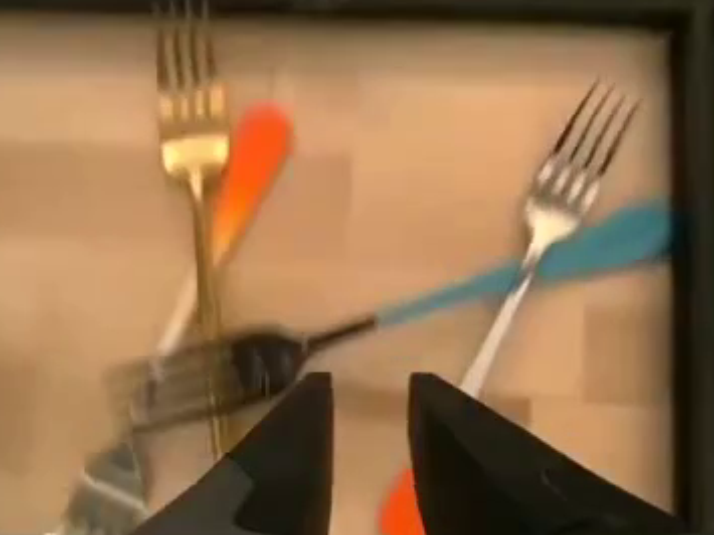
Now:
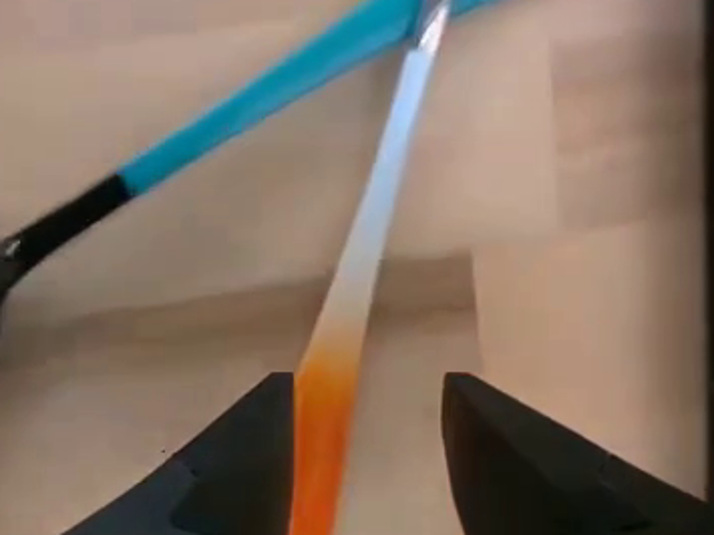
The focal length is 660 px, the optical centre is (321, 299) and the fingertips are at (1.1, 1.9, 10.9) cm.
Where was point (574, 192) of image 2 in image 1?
[591, 382]
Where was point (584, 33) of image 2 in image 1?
[603, 305]
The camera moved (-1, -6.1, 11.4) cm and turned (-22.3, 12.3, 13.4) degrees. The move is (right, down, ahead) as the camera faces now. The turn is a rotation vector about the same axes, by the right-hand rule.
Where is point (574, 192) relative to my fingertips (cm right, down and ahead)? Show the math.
Same point in image 1: (591, 382)
Lens distortion: small
Without the rotation = (591, 382) rotated by (22.3, -12.3, -13.4) degrees = (426, 76)
Shift in x = 426 - 574 = -148 px
Pixels from centre = 426 - 321 = 105 px
Depth = (focal length * move right - pixels from centre * move ahead) / shift = (660 * (-1) - 105 * 11.4) / (-148) = (-660 - 1197) / (-148) = -1857 / (-148) = 12.5 cm
Right of the camera = (x - centre x) * depth / focal length = (574 - 321) * 12.5 / 660 = 4.8 cm
Down from the camera = (y - centre y) * depth / focal length = (192 - 299) * 12.5 / 660 = -2.0 cm
Offset = (right, down, depth) - fingertips = (4.8, -2.0, 12.5) - (1.1, 1.9, 10.9) = (3.7, -3.9, 1.6) cm
Between the fingers? no
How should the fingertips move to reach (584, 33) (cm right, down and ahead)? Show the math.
Same point in image 1: (603, 305)
Lens distortion: small
Without the rotation = (603, 305) rotated by (22.3, -12.3, -13.4) degrees = (428, -8)
Shift in x = 428 - 584 = -156 px
Pixels from centre = 428 - 321 = 107 px
Depth = (focal length * move right - pixels from centre * move ahead) / shift = (660 * (-1) - 107 * 11.4) / (-156) = (-660 - 1219.8) / (-156) = -1879.8 / (-156) = 12.0 cm
Right of the camera = (x - centre x) * depth / focal length = (584 - 321) * 12.0 / 660 = 4.8 cm
Down from the camera = (y - centre y) * depth / focal length = (33 - 299) * 12.0 / 660 = -4.8 cm
Offset = (right, down, depth) - fingertips = (4.8, -4.8, 12.0) - (1.1, 1.9, 10.9) = (3.7, -6.7, 1.1) cm
Between the fingers? no
